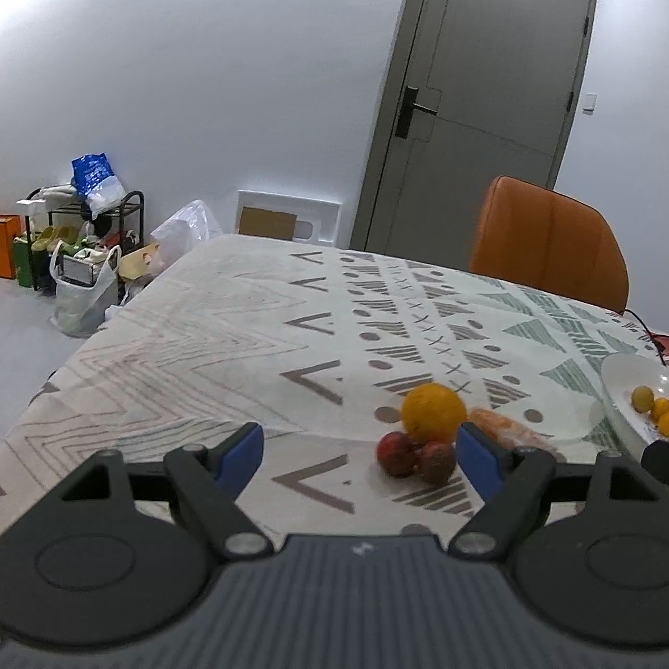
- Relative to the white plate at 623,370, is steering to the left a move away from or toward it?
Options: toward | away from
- away from
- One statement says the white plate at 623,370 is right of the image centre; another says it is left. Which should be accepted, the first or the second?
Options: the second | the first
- the first
